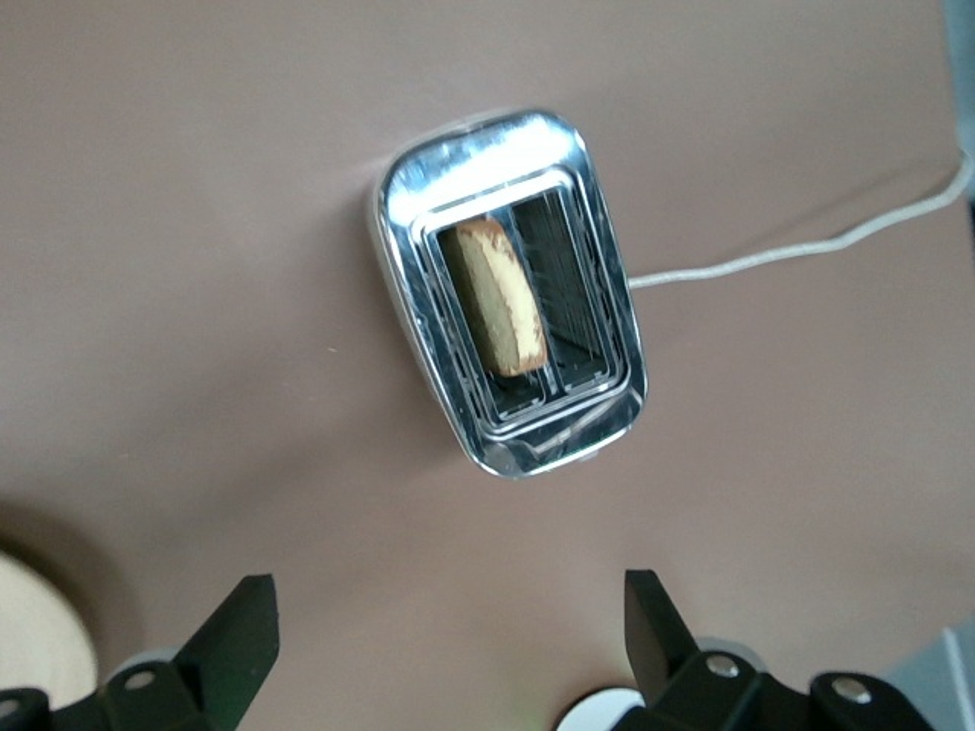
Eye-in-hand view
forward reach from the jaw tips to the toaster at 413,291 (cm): 23.2
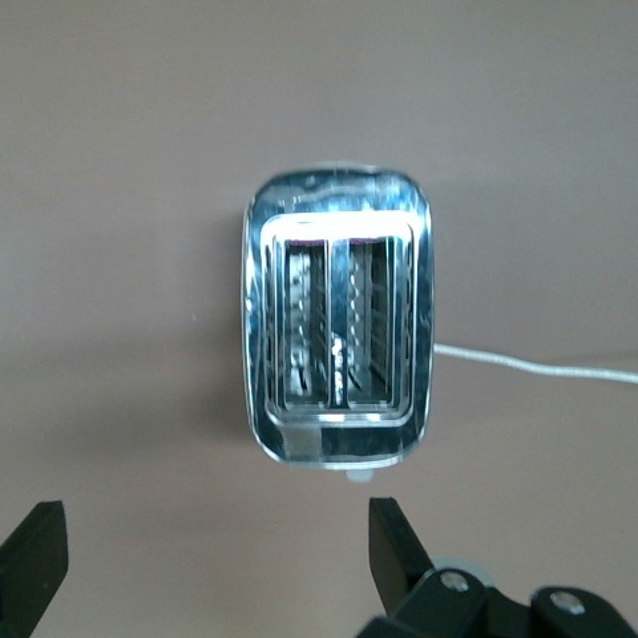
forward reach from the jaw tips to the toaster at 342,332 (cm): 25.6
